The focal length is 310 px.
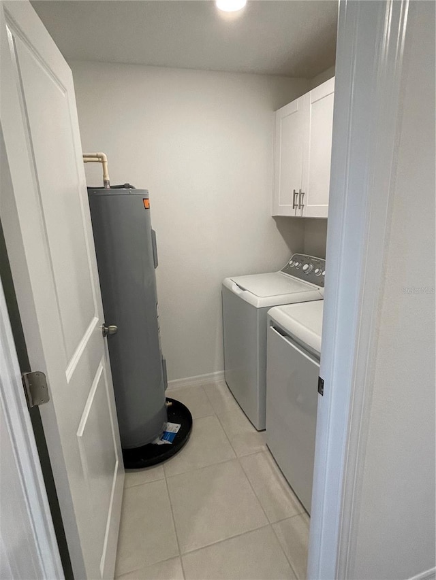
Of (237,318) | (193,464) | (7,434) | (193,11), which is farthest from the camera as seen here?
(237,318)

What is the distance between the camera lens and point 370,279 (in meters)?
0.75

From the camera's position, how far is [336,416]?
2.89 ft

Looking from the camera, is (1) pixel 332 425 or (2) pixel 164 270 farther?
(2) pixel 164 270

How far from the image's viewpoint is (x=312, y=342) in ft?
4.37

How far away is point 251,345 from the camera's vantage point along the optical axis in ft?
6.49

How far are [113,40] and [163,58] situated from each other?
1.10ft

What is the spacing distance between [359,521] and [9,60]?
1541 millimetres

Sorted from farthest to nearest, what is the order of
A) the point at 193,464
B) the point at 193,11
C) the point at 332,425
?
the point at 193,464 > the point at 193,11 > the point at 332,425

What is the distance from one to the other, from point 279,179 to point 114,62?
1299mm

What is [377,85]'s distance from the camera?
2.13 feet

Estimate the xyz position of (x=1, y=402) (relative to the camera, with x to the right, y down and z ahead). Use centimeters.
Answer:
(-42, 22, 61)

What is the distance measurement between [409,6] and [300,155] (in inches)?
56.4

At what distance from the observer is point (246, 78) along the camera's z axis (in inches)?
85.8

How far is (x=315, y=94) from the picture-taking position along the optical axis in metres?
1.79

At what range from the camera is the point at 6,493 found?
624 millimetres

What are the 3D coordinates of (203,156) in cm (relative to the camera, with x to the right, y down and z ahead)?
(-10, -95, 223)

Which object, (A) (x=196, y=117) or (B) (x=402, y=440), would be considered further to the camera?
(A) (x=196, y=117)

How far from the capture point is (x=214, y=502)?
1611 mm

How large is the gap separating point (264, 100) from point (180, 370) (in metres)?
2.16

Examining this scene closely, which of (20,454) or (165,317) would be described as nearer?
(20,454)

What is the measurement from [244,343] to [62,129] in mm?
1566

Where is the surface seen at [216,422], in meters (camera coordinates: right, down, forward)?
(-0.01, 0.93, 2.20)
